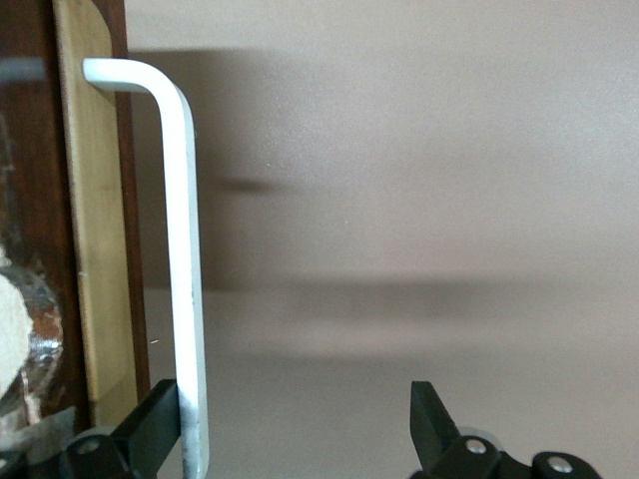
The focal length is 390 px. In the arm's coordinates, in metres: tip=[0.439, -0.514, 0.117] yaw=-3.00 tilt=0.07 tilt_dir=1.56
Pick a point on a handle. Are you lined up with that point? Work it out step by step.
Handle: pixel (110, 74)
Spot straight below the gripper: (310, 299)
Gap right in the image ≈ -0.060 m
Gap up in the image ≈ 0.125 m
Image right, in the arm's axes = (cos(yaw), sin(yaw)) = (cos(-3.00), sin(-3.00)) = (-0.990, -0.141)
Image up, in the arm's axes = (-sin(yaw), cos(yaw)) = (0.141, -0.990)
Move = gap right · image right + gap up · image up = -0.060 · (-0.990, -0.141) + 0.125 · (0.141, -0.990) = (0.077, -0.115) m
Target = tip + move = (0.439, -0.514) + (0.077, -0.115) = (0.516, -0.629) m
Length of the move = √(0.077² + (-0.115)²) = 0.138 m
Lined up (within 0.02 m)? 0.138 ≥ 0.02, so no
